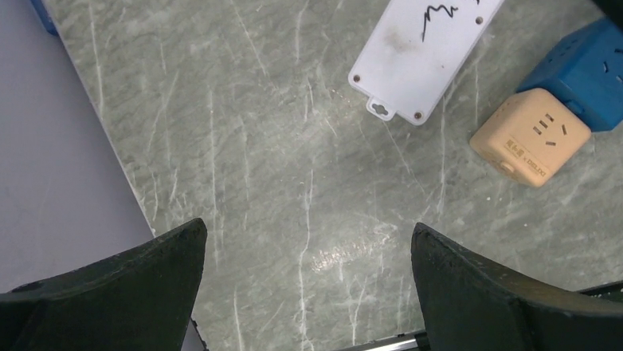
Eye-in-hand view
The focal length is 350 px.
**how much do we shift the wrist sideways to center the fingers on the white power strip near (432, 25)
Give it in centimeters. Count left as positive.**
-9.4

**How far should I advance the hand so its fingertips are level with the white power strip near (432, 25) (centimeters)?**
19.9

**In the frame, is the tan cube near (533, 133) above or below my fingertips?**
above

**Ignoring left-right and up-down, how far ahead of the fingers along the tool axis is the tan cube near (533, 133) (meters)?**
0.116

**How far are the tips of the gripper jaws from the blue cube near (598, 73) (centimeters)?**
24.4

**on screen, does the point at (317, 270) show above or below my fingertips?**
below

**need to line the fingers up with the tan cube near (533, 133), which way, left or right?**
right

